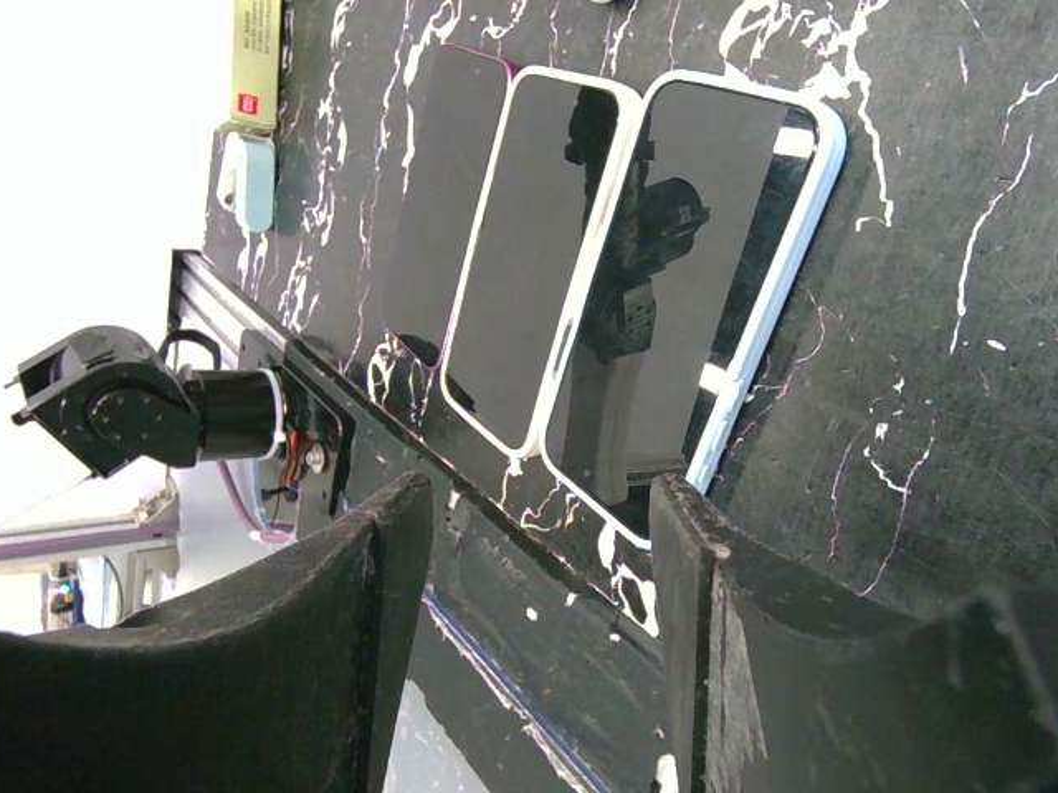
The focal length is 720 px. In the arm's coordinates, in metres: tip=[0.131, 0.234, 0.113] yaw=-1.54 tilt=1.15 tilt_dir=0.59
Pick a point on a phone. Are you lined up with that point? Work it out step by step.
Phone: pixel (571, 114)
Spot straight below the gripper: (801, 463)
Gap right in the picture ~ -0.086 m
Gap up in the picture ~ 0.129 m
Picture right, in the arm's axes = (cos(yaw), sin(yaw)) = (cos(-1.54), sin(-1.54)) = (0.031, -1.000)
Picture up, in the arm's axes = (-sin(yaw), cos(yaw)) = (1.000, 0.031)
Move = gap right * picture right + gap up * picture up = -0.086 * (0.031, -1.000) + 0.129 * (1.000, 0.031) = (0.126, 0.090) m
Target = tip + move = (0.131, 0.234) + (0.126, 0.090) = (0.257, 0.324) m
Distance to move = sqrt(0.126**2 + 0.090**2) = 0.155 m
Lined up (within 0.02 m)? 0.155 >= 0.02, so no
